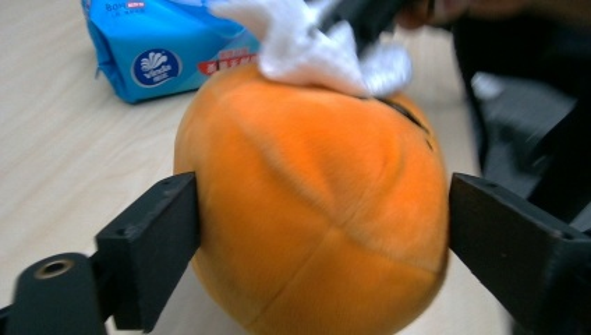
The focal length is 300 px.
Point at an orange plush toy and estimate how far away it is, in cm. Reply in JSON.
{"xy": [314, 203], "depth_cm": 6.9}
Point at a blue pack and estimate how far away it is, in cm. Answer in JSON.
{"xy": [160, 48], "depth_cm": 22.4}
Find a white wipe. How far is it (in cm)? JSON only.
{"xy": [314, 48], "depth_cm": 8.8}
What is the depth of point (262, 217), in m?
0.072
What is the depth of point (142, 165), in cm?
21.0
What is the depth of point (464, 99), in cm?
29.1
